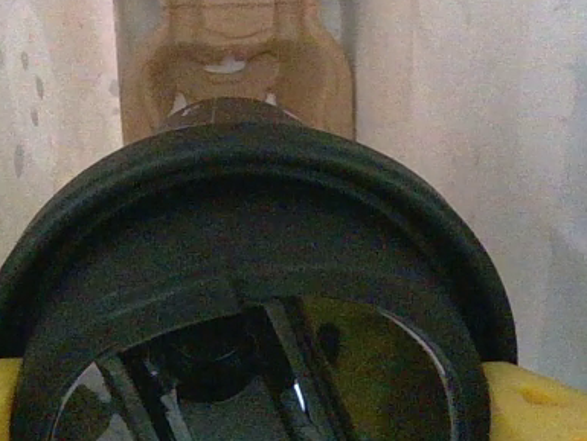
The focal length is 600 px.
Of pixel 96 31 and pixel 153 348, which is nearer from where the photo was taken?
pixel 153 348

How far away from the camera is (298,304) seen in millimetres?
75

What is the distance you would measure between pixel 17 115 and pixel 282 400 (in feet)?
0.390

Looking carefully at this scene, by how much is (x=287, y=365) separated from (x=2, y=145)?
10.8cm

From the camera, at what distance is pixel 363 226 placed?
0.082m

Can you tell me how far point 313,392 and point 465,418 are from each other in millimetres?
20

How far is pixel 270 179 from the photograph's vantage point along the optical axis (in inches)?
3.29

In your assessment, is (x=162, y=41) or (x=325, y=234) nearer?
(x=325, y=234)

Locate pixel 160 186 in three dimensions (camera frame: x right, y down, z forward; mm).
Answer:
(-18, -5, 82)

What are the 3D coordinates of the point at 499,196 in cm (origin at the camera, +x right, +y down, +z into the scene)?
(5.3, -0.7, 16.0)

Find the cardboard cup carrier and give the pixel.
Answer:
(232, 14)

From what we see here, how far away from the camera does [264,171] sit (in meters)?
0.082

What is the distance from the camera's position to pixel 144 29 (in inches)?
9.76

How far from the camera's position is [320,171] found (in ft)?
0.275

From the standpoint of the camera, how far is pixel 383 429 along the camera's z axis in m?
0.083

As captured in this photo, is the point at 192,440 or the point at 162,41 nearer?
the point at 192,440

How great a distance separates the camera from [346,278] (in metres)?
0.072
